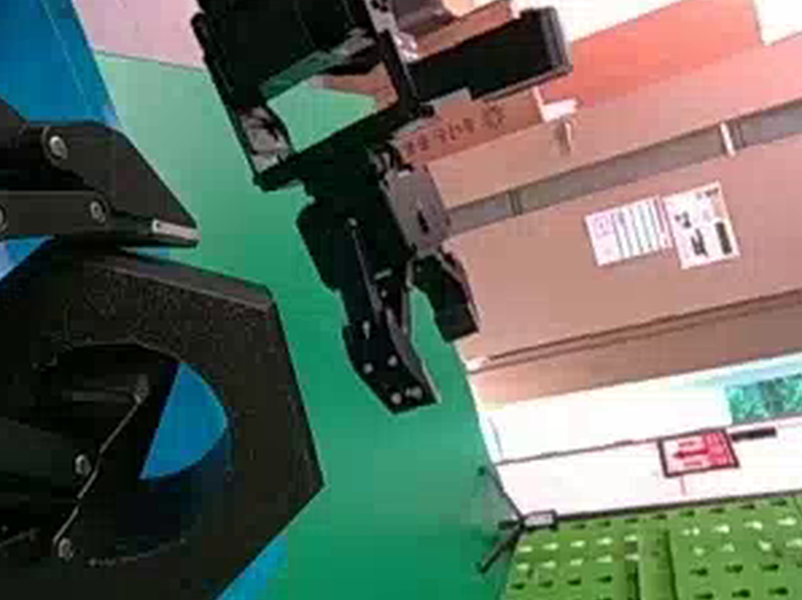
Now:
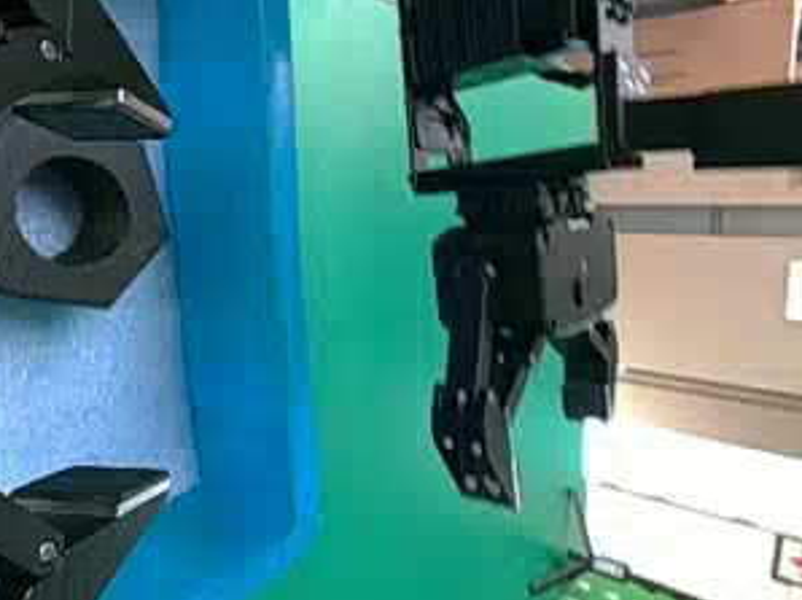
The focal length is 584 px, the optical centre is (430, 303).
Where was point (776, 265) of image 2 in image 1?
[576, 223]
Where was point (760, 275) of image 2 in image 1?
[565, 237]
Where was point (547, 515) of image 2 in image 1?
[469, 495]
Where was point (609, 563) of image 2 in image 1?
[538, 516]
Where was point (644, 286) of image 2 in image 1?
[476, 278]
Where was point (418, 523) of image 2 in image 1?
[360, 537]
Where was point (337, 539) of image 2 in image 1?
[291, 575]
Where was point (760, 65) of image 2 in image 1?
hidden
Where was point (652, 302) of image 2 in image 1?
[488, 290]
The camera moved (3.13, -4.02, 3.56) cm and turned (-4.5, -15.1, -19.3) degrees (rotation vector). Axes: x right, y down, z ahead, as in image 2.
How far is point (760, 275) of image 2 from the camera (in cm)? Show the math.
Match in image 1: (565, 237)
Lens distortion: small
With the camera's turn undone = (565, 237) rotated by (4.5, 15.1, 19.3) degrees = (766, 263)
Parallax in y = 263 - 275 = -12 px
Pixels from centre = 263 - 303 = -40 px
Depth = (focal length * move down - pixels from centre * move ahead) / parallax = (584 * (-4.02) - (-40) * 3.56) / (-12) = (-2347.68 - (-142.4)) / (-12) = -2205.28 / (-12) = 183.8 cm
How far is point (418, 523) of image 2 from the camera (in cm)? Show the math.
Match in image 1: (360, 537)
Lens distortion: small
With the camera's turn undone = (360, 537) rotated by (4.5, 15.1, 19.3) degrees = (448, 474)
Parallax in y = 474 - 523 = -49 px
Pixels from centre = 474 - 303 = 171 px
Depth = (focal length * move down - pixels from centre * move ahead) / parallax = (584 * (-4.02) - 171 * 3.56) / (-49) = (-2347.68 - 608.76) / (-49) = -2956.44 / (-49) = 60.3 cm
